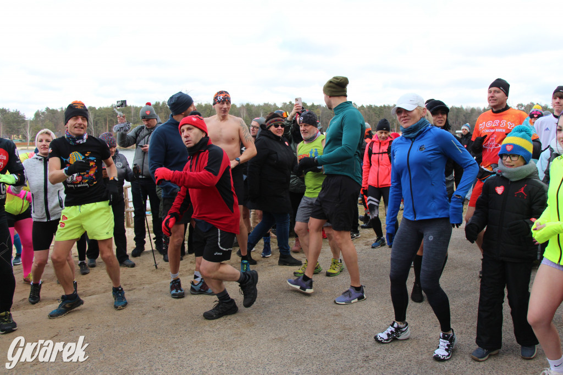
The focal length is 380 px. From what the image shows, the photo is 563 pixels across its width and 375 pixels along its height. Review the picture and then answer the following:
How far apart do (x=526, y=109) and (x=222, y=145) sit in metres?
27.4

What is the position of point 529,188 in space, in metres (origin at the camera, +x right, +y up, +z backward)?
(1.89, -0.01, -2.88)

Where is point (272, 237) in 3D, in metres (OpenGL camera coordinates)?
(-0.17, -1.01, -7.65)

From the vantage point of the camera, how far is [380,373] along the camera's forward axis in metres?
2.81

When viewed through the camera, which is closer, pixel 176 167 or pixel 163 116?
pixel 176 167

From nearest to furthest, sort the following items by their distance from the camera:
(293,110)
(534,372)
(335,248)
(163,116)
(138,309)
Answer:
(534,372), (138,309), (335,248), (293,110), (163,116)

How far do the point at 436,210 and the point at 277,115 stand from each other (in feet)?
10.2

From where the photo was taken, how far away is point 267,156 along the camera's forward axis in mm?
5469

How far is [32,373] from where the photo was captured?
2.99 meters

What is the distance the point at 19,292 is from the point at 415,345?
494cm

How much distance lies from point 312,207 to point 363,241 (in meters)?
2.58

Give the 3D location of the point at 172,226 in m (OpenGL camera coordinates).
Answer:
(-1.16, -0.42, -4.03)

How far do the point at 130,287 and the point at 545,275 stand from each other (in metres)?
4.51

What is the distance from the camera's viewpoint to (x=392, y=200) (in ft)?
11.3

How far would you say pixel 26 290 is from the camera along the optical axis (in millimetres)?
5086

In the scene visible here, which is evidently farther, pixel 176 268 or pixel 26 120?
pixel 26 120

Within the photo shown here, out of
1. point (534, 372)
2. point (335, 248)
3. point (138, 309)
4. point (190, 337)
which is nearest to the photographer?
point (534, 372)

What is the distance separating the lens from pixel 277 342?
10.9 ft

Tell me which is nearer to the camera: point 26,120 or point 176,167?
point 176,167

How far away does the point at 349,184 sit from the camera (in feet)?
13.3

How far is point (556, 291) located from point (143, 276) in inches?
190

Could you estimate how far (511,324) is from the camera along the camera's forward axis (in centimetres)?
352

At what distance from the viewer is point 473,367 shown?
9.33 feet
